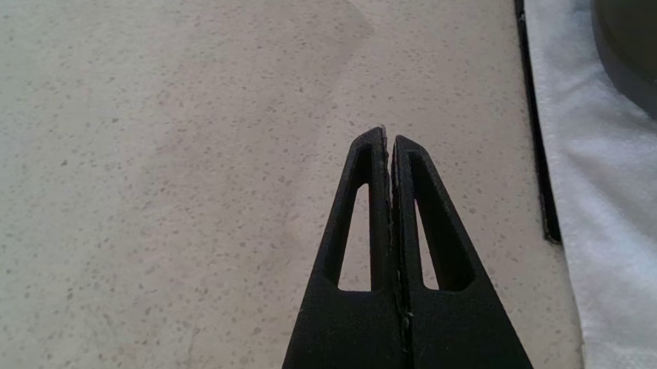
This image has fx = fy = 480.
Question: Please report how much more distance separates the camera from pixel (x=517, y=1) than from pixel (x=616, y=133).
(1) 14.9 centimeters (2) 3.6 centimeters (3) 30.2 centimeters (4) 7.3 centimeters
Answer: (4) 7.3 centimeters

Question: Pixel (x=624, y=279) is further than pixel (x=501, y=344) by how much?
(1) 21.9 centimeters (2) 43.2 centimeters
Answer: (1) 21.9 centimeters

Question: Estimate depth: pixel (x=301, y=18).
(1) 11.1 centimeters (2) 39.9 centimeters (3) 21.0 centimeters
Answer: (2) 39.9 centimeters

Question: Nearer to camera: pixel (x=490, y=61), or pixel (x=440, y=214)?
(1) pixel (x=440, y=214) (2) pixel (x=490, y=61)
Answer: (1) pixel (x=440, y=214)

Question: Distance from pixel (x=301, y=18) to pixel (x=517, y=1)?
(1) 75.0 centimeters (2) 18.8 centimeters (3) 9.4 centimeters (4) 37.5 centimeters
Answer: (2) 18.8 centimeters

